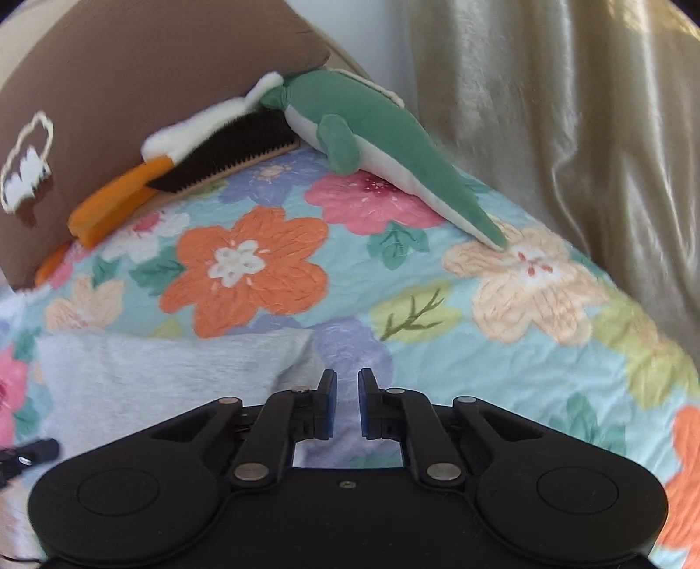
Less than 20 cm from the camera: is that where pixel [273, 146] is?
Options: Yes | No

No

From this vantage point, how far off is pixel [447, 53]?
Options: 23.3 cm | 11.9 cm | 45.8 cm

45.8 cm

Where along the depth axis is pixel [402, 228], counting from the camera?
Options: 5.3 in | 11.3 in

11.3 in

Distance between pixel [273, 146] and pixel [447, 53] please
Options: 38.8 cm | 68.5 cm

38.8 cm

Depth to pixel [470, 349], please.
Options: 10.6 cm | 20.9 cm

20.9 cm

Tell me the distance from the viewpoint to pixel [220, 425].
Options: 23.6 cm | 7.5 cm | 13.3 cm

7.5 cm

